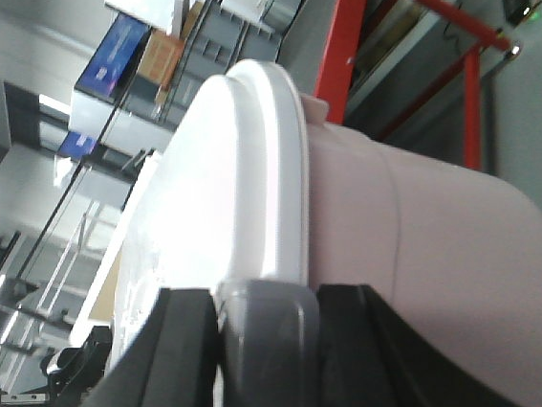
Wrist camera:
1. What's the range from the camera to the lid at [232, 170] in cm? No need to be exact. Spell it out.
Fourteen centimetres.
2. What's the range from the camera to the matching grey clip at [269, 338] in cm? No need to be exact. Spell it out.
Ten centimetres.
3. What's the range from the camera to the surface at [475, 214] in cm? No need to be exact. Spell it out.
Seventeen centimetres.
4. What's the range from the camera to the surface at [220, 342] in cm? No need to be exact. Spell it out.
Ten centimetres.
